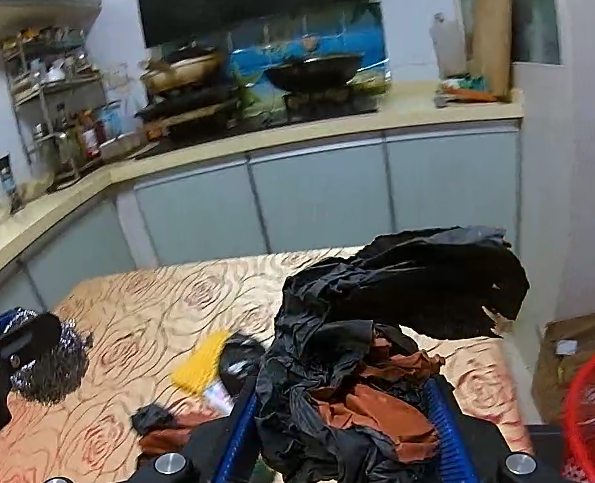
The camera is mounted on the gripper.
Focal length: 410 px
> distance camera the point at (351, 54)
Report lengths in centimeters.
112.3
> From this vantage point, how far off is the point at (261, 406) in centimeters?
10.0
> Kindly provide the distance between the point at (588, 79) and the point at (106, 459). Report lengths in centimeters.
100.0
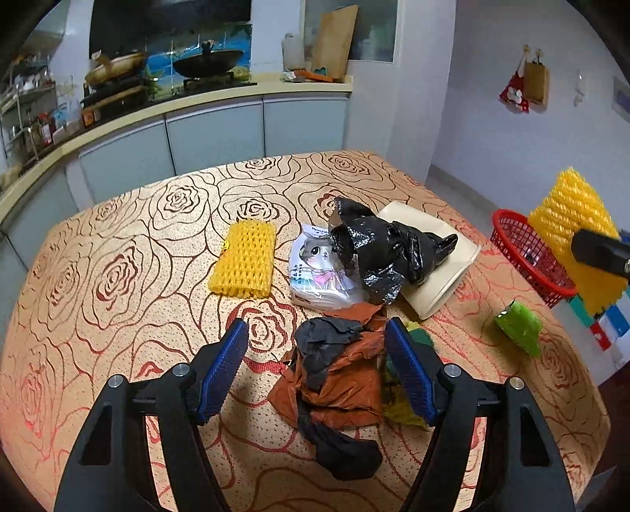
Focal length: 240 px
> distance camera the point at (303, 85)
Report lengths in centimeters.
75.5
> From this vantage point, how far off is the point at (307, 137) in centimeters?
92.1
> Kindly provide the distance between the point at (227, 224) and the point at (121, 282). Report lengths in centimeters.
12.8
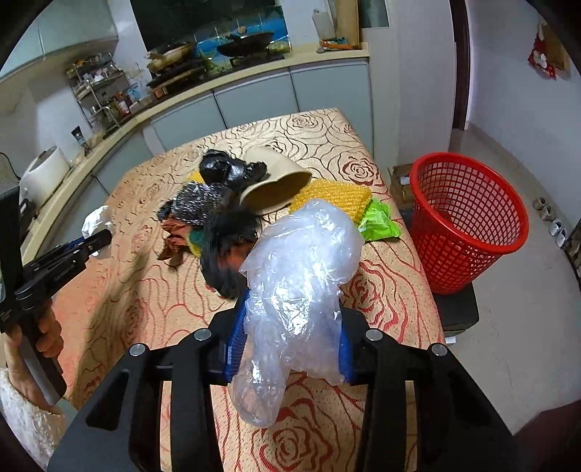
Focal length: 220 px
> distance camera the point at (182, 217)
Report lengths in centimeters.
20.2
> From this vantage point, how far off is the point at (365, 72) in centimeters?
79.7
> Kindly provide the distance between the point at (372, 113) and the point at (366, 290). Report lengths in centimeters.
111.0
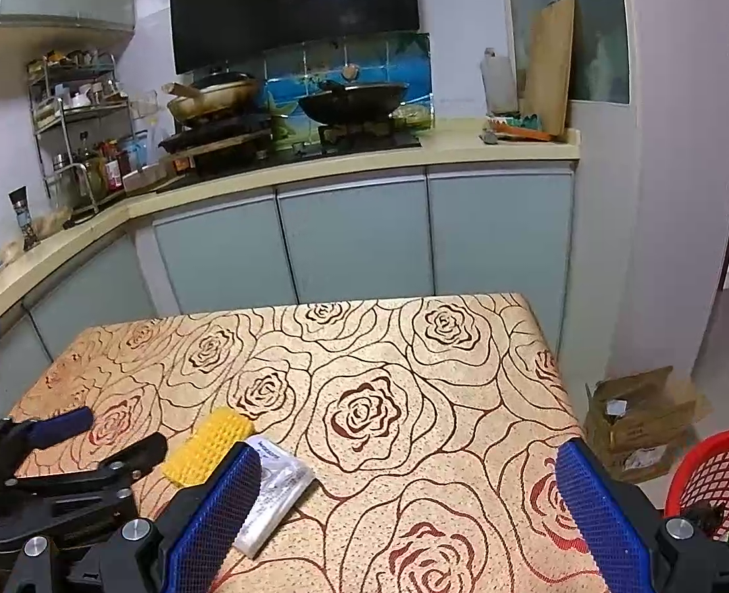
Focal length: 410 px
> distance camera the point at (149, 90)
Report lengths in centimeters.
127.5
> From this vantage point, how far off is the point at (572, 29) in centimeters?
72.3
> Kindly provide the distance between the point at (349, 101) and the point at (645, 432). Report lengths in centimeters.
109.7
